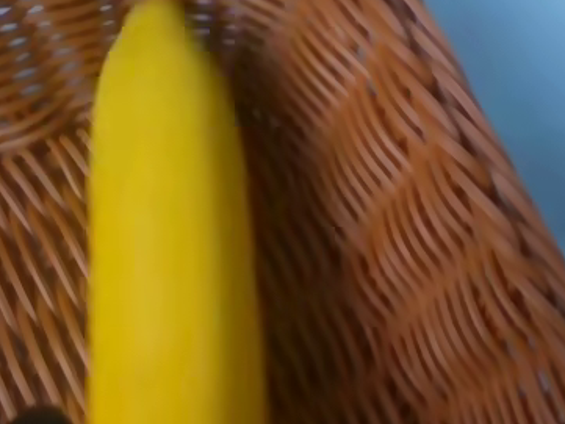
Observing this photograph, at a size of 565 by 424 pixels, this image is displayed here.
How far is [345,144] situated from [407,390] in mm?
61

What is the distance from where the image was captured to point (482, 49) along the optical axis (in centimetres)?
27.8

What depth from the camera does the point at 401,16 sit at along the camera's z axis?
0.20 metres

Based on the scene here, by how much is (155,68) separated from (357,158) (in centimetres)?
5.1

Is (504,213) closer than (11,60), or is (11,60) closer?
(504,213)

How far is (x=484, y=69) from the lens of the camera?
276 millimetres

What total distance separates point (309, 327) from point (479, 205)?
0.06 metres

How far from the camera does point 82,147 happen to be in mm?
249

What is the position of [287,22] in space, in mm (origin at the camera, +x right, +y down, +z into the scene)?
(1, -45, 227)

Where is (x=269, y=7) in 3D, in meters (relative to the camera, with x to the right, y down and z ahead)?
(-0.003, -0.049, 0.228)

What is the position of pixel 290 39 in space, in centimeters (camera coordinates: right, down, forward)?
(0.2, -4.1, 22.9)

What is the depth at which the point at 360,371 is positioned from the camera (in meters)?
0.23

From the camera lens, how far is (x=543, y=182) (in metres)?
0.27

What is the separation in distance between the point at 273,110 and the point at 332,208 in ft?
0.10

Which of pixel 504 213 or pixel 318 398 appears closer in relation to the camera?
pixel 504 213

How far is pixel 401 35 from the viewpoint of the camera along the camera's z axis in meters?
0.20

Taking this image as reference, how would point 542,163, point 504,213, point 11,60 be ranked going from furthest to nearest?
point 542,163
point 11,60
point 504,213

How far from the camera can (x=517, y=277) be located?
18.7cm

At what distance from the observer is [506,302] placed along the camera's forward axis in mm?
191

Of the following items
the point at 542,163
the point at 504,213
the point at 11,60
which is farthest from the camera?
the point at 542,163

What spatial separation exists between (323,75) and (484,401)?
84 millimetres

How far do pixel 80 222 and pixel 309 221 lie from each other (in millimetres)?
57

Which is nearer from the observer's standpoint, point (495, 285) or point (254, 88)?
point (495, 285)
